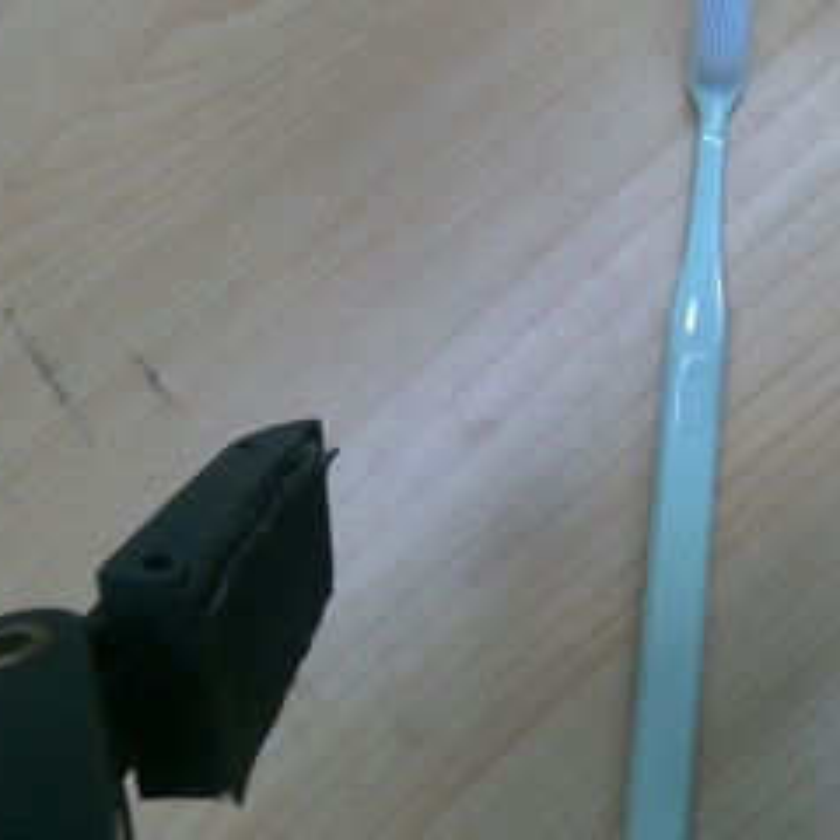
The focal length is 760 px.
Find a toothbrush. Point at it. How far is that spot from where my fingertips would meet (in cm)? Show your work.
Where the fingertips would meet: pixel (590, 463), depth ≈ 11.2 cm
Toothbrush: pixel (687, 470), depth ≈ 15.8 cm
Forward = object depth - fingertip depth = 15.8 - 11.2 = 4.6 cm
Right of the fingertips ≈ 2.5 cm
Down from the fingertips ≈ 0.4 cm
Distance = √(forward² + right² + down²) = √(4.6² + 2.5² + 0.4²) = 5.3 cm
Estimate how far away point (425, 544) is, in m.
0.167
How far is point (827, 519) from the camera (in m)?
0.158
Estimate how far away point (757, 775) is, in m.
0.154
